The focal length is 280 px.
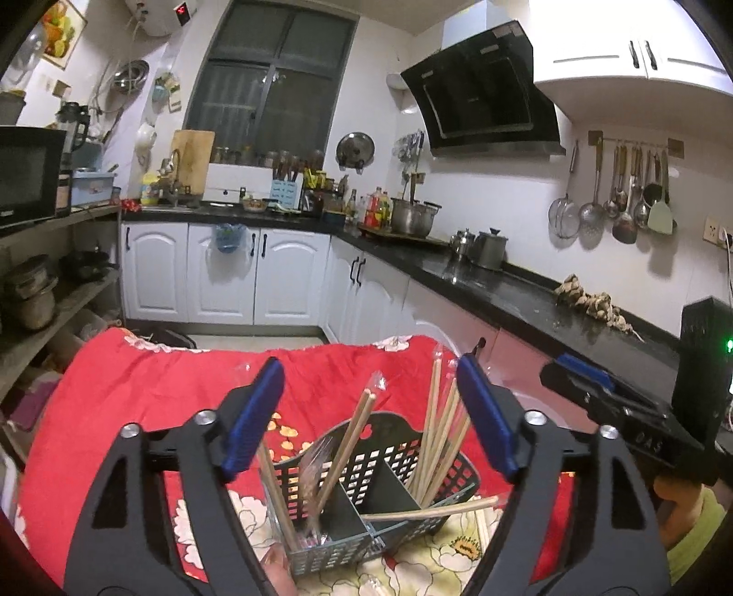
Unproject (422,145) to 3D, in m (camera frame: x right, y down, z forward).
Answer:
(0.391, -1.017, 1.751)

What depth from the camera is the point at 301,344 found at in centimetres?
167.9

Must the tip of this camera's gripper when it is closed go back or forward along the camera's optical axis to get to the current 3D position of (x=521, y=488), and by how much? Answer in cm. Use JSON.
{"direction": "back", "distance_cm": 8.3}

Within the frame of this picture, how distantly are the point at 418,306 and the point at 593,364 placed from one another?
564 millimetres

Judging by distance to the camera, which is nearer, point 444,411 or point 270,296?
point 444,411

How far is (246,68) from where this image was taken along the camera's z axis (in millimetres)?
1560

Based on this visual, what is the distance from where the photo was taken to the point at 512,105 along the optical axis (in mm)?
882

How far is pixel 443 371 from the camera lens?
1.827ft

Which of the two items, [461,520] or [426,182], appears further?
[426,182]

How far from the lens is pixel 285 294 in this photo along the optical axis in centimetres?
161.4

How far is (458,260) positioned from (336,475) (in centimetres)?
109.6

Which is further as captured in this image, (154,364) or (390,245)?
(390,245)

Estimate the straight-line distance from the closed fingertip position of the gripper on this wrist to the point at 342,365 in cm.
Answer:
41.6

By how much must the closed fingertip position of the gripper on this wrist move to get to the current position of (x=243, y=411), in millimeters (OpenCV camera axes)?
(-38, 2, -54)

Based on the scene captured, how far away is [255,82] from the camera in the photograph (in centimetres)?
164.3

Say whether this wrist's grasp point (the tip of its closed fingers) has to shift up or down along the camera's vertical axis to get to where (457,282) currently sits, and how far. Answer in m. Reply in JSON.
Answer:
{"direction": "up", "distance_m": 0.060}

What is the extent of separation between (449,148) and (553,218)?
0.76 metres

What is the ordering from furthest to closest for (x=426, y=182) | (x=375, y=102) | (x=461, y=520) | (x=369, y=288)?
(x=375, y=102) > (x=426, y=182) > (x=369, y=288) > (x=461, y=520)

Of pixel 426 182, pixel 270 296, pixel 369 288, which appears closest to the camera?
pixel 369 288

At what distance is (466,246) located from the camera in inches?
46.53

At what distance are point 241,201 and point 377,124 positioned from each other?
3.982ft

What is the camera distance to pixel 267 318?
1.63m

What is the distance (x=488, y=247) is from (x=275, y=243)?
1.08m

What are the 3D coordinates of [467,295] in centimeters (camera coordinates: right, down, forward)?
(24.3, 0.7, 64.9)

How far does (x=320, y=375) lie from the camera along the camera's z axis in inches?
19.03

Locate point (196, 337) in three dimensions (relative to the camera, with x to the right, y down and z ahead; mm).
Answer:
(-1008, 268, 1444)

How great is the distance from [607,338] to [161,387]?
2.973 ft
